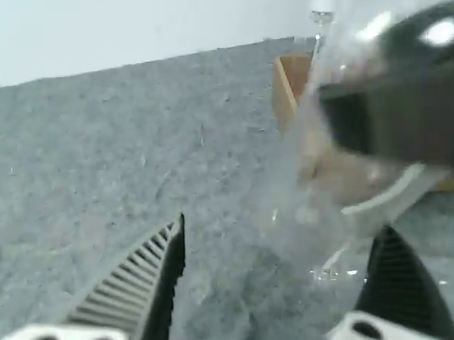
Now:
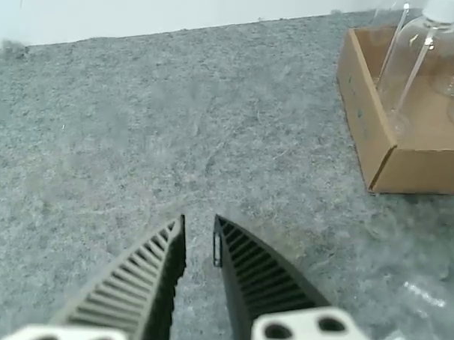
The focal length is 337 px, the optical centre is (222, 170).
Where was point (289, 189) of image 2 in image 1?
[234, 208]
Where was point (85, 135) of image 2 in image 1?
[36, 178]
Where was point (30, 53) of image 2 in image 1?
out of view
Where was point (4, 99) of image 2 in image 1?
out of view
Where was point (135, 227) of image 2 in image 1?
[90, 262]
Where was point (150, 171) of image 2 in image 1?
[102, 206]
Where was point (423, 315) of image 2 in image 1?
hidden
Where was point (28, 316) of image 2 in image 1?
out of view
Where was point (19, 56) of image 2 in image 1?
out of view
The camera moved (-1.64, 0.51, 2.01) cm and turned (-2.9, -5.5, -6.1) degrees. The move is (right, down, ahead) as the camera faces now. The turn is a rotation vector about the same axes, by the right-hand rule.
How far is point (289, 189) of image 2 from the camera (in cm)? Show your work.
Match in image 1: (234, 208)
Lens distortion: small
With the camera's turn undone = (234, 208) rotated by (2.9, 5.5, 6.1) degrees = (263, 194)
Parallax in x = 263 − 289 = -26 px
Pixels from centre = 263 − 222 = 41 px
Depth = (focal length × move right − pixels from centre × move ahead) / parallax = (337 × (-1.64) − 41 × 2.01) / (-26) = (-552.68 − 82.41) / (-26) = -635.09 / (-26) = 24.4 cm
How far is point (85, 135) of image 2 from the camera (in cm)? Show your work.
Match in image 1: (36, 178)
Lens distortion: small
With the camera's turn undone = (36, 178) rotated by (2.9, 5.5, 6.1) degrees = (77, 144)
Parallax in y = 144 − 135 = 9 px, too small to triangulate
Depth by eye ≈ 29.6 cm
